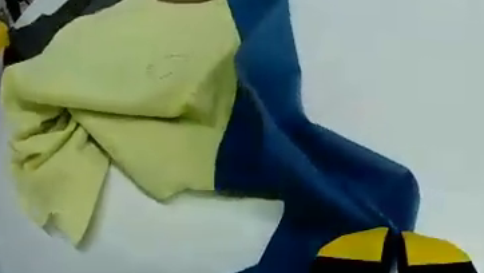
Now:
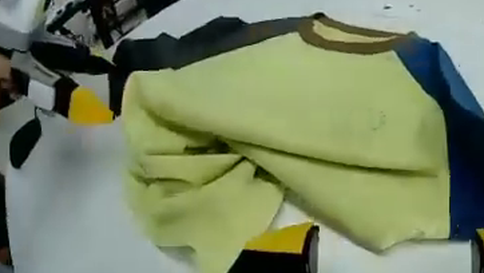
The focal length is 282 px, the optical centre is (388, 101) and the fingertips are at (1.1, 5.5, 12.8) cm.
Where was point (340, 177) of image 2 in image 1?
[133, 130]
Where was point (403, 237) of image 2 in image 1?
[179, 187]
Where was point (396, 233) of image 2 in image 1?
[172, 183]
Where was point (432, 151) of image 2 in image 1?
[213, 98]
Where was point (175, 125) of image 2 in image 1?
[32, 103]
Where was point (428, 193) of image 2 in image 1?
[203, 142]
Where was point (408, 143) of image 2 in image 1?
[189, 90]
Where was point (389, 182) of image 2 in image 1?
[171, 132]
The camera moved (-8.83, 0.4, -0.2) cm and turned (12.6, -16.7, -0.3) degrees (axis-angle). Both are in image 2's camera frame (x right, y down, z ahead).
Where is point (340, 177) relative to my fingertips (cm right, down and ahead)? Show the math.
Match in image 1: (133, 130)
Lens distortion: too large to triangulate
Estimated depth ≈ 16.2 cm
Right of the camera ≈ -2.9 cm
Down from the camera ≈ 4.5 cm
From the fingertips = (right, down, depth) - fingertips = (-2.9, 4.5, 16.2) - (1.1, 5.5, 12.8) = (-4.0, -1.0, 3.4) cm
If I closed now, would that point be between the fingertips? no
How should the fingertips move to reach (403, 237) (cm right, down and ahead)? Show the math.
Match in image 1: (179, 187)
Lens distortion: too large to triangulate
Estimated depth ≈ 13.6 cm
Right of the camera ≈ 0.8 cm
Down from the camera ≈ 7.1 cm
From the fingertips = (right, down, depth) - fingertips = (0.8, 7.1, 13.6) - (1.1, 5.5, 12.8) = (-0.3, 1.6, 0.8) cm
If I closed now, would that point be between the fingertips? maybe
